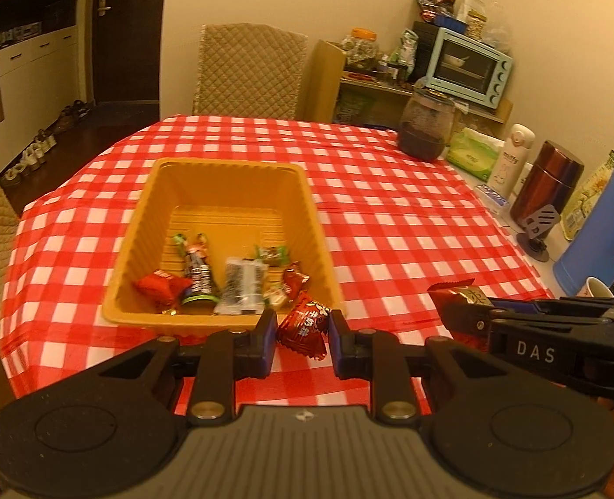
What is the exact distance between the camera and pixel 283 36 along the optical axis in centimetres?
111.5

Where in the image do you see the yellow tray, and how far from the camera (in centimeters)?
(225, 166), 44.2 centimeters

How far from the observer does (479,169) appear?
75.2cm

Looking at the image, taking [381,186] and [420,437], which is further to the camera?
[381,186]

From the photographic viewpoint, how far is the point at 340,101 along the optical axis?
1.509 metres

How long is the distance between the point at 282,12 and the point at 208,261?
4.474 ft

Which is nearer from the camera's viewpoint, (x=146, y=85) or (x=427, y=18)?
(x=427, y=18)

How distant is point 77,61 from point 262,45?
2.416 metres

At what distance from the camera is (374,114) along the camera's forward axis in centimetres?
159.8

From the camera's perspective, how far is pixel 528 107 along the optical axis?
1.160m

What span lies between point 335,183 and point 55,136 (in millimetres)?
2707

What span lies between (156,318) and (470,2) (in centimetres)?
184.6

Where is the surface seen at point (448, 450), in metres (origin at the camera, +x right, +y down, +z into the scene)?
(0.026, 0.037, 0.047)

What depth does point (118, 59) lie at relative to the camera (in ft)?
7.742

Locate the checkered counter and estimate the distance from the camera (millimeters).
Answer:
[400, 241], 491 millimeters

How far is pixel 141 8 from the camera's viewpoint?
208.2cm

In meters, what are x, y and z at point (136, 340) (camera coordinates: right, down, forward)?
(-0.172, 0.094, 0.288)

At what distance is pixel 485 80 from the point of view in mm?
1253

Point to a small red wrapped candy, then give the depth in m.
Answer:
(304, 330), 0.143 m

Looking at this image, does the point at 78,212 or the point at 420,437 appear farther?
the point at 78,212
